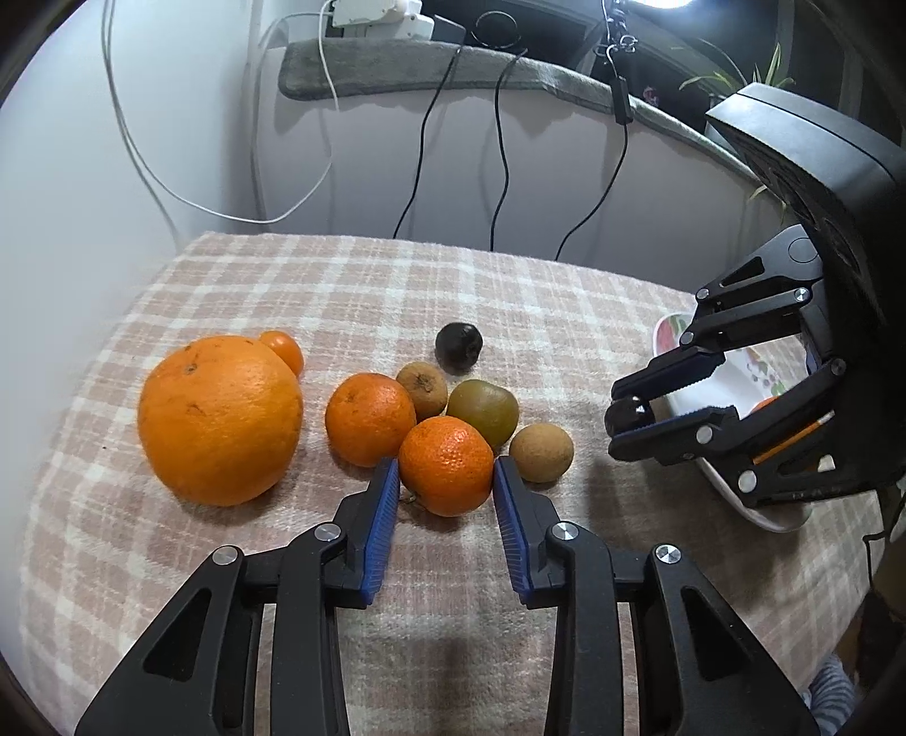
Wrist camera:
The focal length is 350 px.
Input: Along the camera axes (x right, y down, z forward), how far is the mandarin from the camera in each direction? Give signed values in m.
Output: 0.000, 0.030, 0.116
